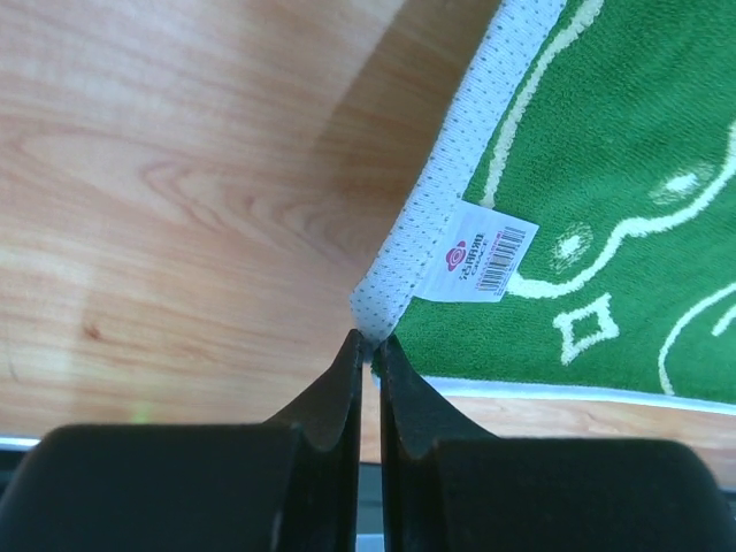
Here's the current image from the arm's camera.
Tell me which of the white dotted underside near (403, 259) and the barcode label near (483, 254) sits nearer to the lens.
the white dotted underside
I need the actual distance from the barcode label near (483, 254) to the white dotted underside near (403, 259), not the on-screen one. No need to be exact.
~5 centimetres
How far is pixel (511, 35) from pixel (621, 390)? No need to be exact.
~21 centimetres
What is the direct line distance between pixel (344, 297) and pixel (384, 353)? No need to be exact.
~7 centimetres
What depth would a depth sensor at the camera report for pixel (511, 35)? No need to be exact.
~11 centimetres
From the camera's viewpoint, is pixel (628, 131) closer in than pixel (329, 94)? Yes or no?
no
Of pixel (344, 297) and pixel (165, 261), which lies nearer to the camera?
pixel (165, 261)
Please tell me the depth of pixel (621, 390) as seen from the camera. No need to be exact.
~24 centimetres
